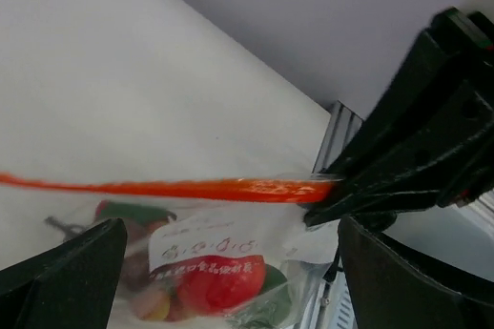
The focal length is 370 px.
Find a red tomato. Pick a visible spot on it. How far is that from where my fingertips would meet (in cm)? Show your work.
Where the fingertips would meet: pixel (230, 227), depth ≈ 14.9 cm
Red tomato: pixel (221, 283), depth ≈ 27.9 cm
Ahead = object depth - fingertip depth = 27.9 - 14.9 = 13.0 cm
Right of the fingertips ≈ -0.6 cm
Down from the fingertips ≈ 5.9 cm
Straight-line distance = √(ahead² + right² + down²) = √(13.0² + (-0.6)² + 5.9²) = 14.3 cm
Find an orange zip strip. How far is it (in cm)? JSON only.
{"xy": [262, 191], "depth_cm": 20.2}
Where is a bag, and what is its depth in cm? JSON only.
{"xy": [224, 250], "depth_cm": 26.4}
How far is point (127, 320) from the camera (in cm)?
38.6
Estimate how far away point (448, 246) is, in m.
0.722
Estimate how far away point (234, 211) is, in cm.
24.3
